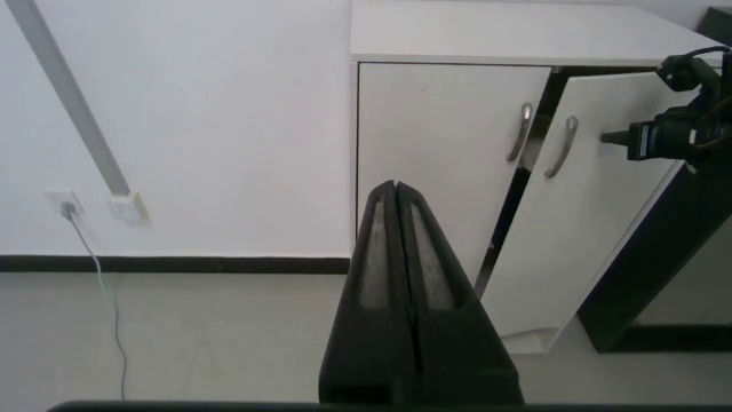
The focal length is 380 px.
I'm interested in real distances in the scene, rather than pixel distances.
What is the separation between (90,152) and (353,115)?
0.648 m

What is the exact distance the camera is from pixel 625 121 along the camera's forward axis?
0.483 meters

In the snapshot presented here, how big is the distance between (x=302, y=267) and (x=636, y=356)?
907 millimetres

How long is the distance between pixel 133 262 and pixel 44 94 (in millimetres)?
491

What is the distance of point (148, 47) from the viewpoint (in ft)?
2.150

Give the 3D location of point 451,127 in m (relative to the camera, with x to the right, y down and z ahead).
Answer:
(0.111, -0.107, 0.476)

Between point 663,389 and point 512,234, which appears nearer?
point 512,234

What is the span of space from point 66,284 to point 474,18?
3.961 ft

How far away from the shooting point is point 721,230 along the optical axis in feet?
2.126

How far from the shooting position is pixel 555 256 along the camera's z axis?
2.187ft

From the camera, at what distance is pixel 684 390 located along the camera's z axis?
2.921 ft

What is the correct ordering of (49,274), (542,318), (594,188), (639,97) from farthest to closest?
(49,274)
(542,318)
(594,188)
(639,97)

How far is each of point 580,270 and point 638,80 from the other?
0.374 m

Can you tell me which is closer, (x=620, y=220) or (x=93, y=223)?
(x=620, y=220)

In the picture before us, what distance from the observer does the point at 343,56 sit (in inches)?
25.82

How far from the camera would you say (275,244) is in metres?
1.003

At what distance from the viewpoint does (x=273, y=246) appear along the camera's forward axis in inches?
39.61

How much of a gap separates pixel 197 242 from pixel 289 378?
0.427 m

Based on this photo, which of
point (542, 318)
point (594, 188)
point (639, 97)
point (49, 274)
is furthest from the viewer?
point (49, 274)

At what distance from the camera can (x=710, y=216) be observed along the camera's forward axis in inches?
23.72

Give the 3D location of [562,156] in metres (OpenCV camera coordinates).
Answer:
(0.271, -0.075, 0.506)

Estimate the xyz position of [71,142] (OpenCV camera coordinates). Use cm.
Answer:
(-62.0, -14.5, 78.2)

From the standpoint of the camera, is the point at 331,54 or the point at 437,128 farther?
the point at 331,54
